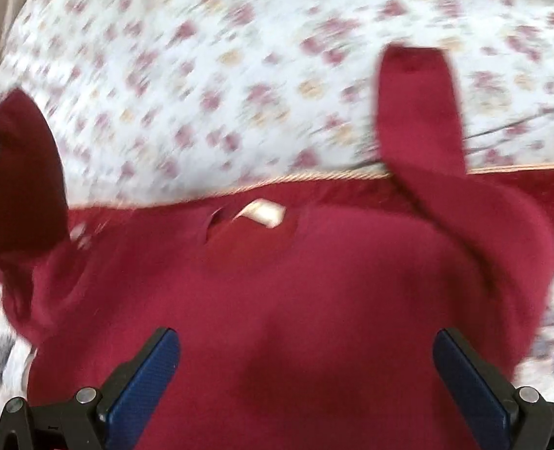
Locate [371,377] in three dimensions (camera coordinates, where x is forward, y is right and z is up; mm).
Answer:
(156, 55, -90)

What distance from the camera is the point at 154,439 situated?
0.150 metres

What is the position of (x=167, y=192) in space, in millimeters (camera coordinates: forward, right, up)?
(402, -155, 46)

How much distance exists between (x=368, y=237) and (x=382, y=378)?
0.390ft

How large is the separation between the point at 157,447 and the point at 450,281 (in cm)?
23.5

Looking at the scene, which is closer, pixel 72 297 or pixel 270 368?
pixel 270 368

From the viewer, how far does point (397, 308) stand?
0.604 feet

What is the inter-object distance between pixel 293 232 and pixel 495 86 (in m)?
0.288

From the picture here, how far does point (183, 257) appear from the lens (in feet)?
0.902

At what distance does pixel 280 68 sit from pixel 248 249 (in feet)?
0.681

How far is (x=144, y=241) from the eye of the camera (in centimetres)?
30.5

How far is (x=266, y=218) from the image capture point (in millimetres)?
289

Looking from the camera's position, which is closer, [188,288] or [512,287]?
[512,287]

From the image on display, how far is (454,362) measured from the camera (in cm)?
8.1

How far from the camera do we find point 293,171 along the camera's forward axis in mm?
351

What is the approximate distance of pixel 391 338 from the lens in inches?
6.69

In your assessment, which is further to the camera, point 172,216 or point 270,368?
point 172,216
